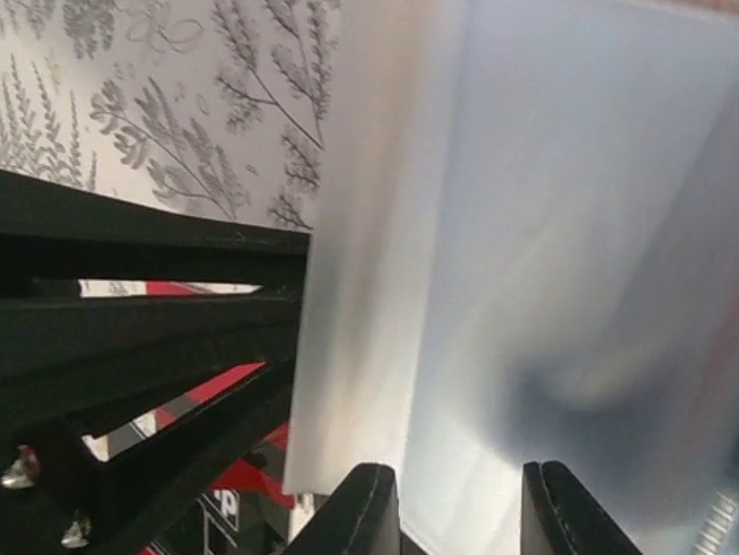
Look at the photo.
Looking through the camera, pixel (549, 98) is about 101 mm away.
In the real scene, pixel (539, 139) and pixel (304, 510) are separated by 128 mm, point to point.
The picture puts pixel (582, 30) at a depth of 95 mm.
